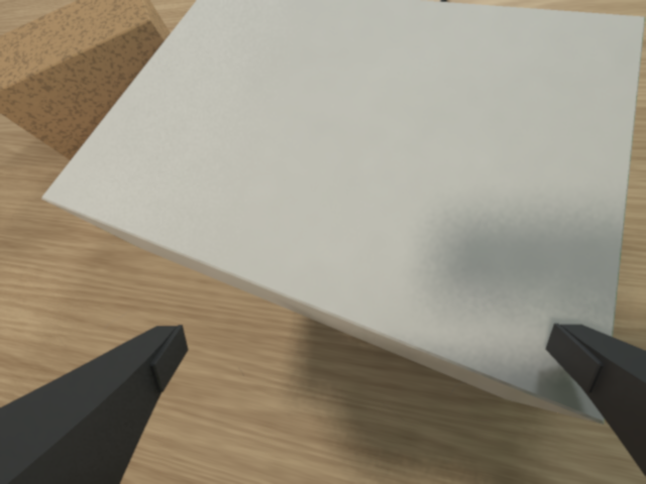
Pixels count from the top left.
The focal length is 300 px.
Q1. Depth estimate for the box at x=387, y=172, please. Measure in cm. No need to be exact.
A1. About 12 centimetres from the camera.

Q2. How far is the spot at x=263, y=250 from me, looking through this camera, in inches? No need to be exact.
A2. Approximately 5 inches.

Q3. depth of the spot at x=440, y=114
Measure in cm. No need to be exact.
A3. Close to 13 centimetres.

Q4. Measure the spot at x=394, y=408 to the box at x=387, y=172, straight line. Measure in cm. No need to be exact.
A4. 11 centimetres

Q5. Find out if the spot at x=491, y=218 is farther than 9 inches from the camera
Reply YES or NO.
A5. NO

